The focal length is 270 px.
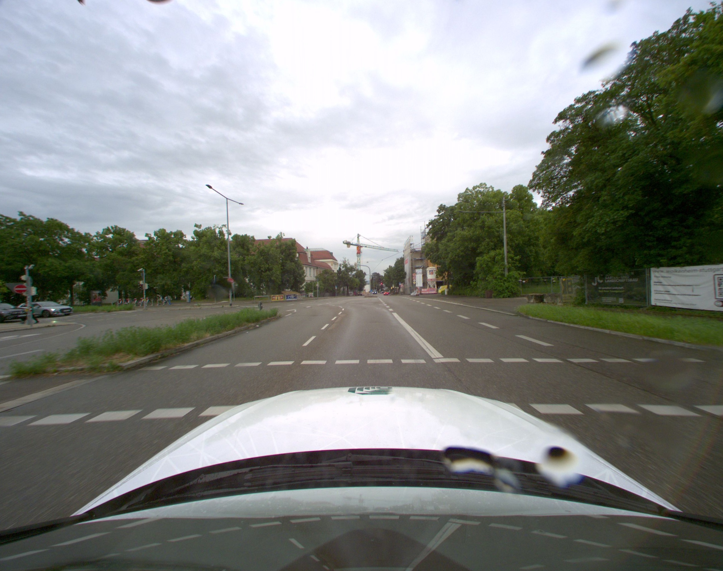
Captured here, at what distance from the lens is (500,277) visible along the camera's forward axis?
29600 mm

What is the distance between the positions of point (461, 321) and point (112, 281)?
196ft

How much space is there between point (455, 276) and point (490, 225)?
28.6 feet

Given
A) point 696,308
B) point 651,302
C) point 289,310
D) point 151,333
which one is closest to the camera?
point 151,333

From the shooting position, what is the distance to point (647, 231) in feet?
39.6

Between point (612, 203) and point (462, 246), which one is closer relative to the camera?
point (612, 203)

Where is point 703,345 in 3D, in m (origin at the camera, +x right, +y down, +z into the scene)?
(7.75, 1.41, 6.23)

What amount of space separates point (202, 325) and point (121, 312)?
25938mm

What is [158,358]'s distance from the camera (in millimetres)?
6515

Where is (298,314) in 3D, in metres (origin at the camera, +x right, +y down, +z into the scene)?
(-4.34, 1.91, 17.26)

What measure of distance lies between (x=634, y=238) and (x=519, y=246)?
25.5m

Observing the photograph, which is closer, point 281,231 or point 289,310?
point 289,310

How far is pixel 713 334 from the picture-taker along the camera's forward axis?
6.34 m

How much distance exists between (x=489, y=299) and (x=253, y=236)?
4766 centimetres

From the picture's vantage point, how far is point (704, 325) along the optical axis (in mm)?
6938

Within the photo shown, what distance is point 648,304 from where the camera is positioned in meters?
12.7

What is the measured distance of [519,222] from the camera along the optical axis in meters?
32.8

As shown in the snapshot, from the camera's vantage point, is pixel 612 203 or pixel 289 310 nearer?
pixel 612 203

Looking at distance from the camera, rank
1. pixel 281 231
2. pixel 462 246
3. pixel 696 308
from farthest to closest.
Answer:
pixel 281 231
pixel 462 246
pixel 696 308

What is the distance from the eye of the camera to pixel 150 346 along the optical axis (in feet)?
21.8

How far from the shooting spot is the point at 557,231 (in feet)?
51.3

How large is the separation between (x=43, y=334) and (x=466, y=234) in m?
34.8

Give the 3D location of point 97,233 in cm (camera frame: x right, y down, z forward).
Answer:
(-5209, -959, 5242)
